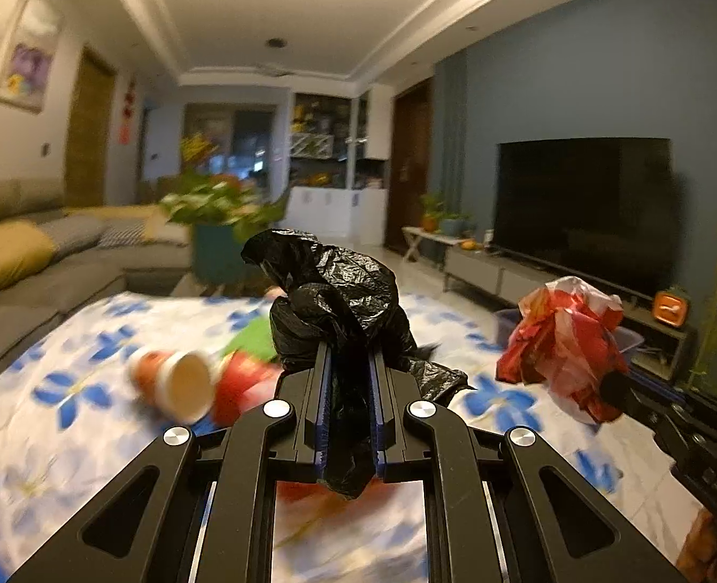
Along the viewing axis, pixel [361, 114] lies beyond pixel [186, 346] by 13.2 ft.
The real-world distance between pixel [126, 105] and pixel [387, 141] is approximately 11.6 ft.
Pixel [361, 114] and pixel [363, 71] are 2.3 ft apart.
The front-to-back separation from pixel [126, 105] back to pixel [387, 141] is 5.5 ft.
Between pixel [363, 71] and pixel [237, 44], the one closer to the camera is pixel [237, 44].
